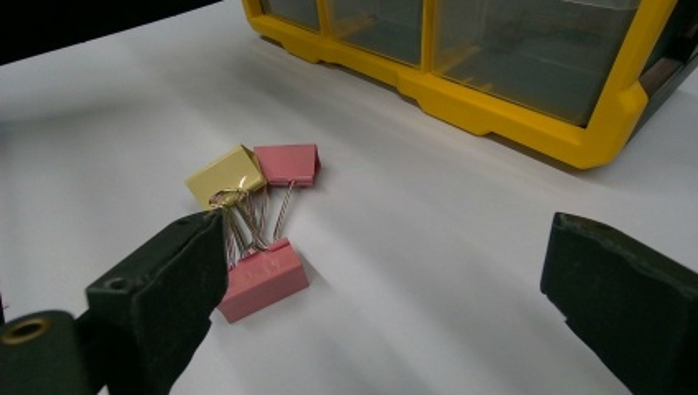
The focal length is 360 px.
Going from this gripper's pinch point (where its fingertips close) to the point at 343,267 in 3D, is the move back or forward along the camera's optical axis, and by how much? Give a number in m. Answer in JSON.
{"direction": "forward", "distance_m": 0.072}

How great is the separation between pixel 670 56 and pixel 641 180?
0.072 metres

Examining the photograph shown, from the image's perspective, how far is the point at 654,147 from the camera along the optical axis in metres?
0.219

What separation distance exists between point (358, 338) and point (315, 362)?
2.1 cm

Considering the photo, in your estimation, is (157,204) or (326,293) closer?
(326,293)

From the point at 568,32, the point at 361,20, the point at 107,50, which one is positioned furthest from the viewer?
the point at 107,50

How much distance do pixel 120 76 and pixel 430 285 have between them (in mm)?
410

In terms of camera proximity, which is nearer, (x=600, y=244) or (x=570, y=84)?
(x=600, y=244)

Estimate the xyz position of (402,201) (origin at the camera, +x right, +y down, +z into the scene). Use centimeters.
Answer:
(3.2, 0.2, 21.1)

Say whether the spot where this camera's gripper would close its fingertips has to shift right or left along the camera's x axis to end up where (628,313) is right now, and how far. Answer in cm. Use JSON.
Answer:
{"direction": "right", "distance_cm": 4.6}

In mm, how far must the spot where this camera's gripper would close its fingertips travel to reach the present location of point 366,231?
88

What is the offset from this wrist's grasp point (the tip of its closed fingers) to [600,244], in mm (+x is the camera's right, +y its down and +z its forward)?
(44, 3, -37)

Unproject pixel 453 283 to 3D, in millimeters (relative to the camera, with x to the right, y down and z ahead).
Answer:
(50, 41, 170)

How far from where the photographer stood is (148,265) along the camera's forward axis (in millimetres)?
63

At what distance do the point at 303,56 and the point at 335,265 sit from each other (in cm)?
25.5

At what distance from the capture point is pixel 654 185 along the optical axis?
0.649 ft

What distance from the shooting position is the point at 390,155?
243 mm

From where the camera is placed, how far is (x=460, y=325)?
156 mm

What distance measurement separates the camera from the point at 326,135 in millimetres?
268

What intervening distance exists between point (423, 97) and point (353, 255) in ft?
0.460

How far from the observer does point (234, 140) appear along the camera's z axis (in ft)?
0.912

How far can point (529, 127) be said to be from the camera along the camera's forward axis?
21.3 centimetres

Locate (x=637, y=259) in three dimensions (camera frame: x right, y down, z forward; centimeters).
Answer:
(5.5, 1.2, 6.8)

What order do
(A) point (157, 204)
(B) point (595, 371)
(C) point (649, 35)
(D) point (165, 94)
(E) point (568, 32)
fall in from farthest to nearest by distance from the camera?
(D) point (165, 94) > (A) point (157, 204) > (E) point (568, 32) > (C) point (649, 35) > (B) point (595, 371)

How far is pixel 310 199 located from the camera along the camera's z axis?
22.2 cm

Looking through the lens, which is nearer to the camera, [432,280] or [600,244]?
[600,244]

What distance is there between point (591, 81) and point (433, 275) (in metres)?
0.134
